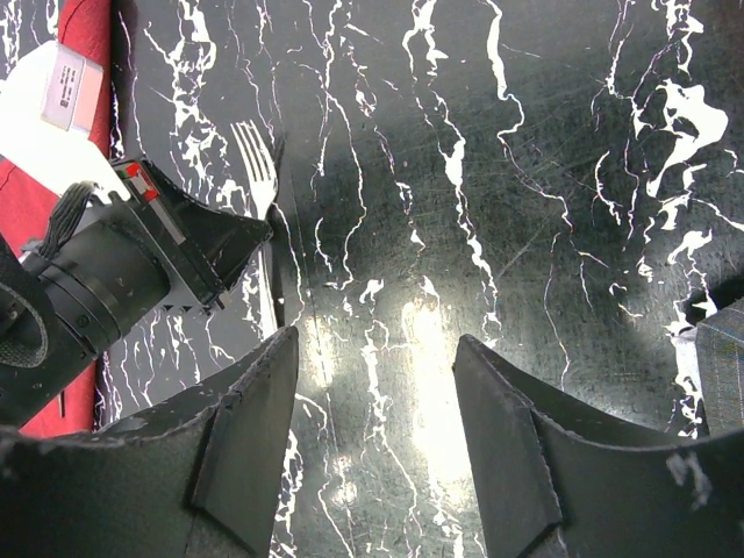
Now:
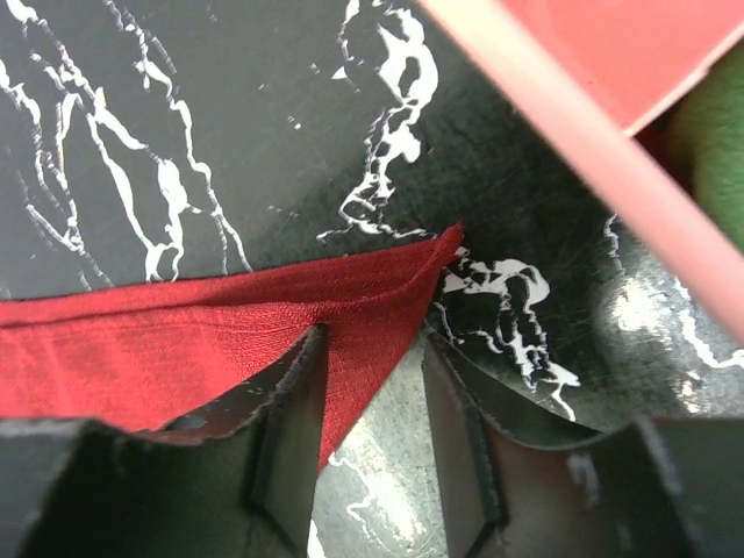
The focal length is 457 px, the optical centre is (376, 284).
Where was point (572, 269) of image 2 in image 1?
out of view
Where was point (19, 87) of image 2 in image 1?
out of view
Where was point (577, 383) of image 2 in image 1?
[702, 30]
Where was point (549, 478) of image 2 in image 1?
on the gripper
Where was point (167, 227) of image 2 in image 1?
out of view
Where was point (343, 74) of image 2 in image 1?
out of view
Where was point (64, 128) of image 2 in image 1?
out of view
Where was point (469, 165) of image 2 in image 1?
out of view
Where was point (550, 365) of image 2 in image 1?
[688, 18]
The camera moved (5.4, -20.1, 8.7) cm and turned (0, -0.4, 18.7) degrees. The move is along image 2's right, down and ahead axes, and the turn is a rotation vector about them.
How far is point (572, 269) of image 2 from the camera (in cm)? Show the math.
Same point in image 1: out of view, so can't triangulate
Estimated depth ≈ 12.8 cm
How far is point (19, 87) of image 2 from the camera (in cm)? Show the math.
Same point in image 1: out of view, so can't triangulate
Estimated depth ≈ 20.4 cm
